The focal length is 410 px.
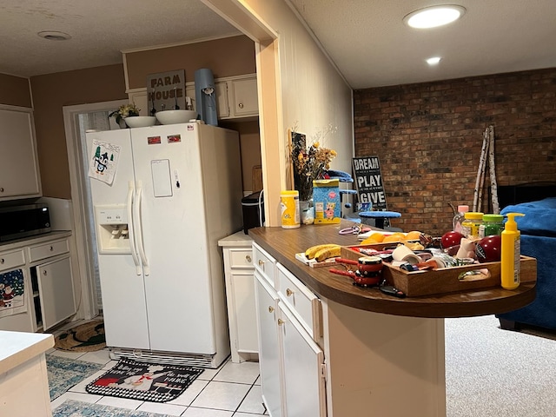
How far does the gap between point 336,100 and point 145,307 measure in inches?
115

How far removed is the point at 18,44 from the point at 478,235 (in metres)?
3.39

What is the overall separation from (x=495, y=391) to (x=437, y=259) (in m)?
1.69

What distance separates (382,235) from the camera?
4.96 feet

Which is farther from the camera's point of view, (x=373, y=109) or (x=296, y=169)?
(x=373, y=109)

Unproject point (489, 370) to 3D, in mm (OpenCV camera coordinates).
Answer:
(1293, 990, 2514)

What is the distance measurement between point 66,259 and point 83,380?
1.44 meters

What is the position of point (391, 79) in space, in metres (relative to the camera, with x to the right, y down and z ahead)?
(1.44, -1.63, 5.21)

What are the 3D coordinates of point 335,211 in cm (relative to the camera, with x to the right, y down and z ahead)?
(34, 2, 240)

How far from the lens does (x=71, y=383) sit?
9.02 feet

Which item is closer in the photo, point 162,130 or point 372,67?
point 162,130

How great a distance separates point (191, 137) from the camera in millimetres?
2691

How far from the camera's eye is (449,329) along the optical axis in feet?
10.2

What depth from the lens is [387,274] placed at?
108cm

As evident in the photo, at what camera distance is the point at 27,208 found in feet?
11.9

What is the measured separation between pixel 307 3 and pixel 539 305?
8.46 feet

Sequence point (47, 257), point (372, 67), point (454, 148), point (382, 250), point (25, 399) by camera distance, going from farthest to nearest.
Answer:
1. point (454, 148)
2. point (372, 67)
3. point (47, 257)
4. point (382, 250)
5. point (25, 399)

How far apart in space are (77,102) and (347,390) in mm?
3644

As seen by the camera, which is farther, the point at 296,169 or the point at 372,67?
the point at 372,67

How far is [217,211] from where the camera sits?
116 inches

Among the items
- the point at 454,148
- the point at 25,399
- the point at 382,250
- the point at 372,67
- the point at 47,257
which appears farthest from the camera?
the point at 454,148

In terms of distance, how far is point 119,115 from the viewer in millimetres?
3037

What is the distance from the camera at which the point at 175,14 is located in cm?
268
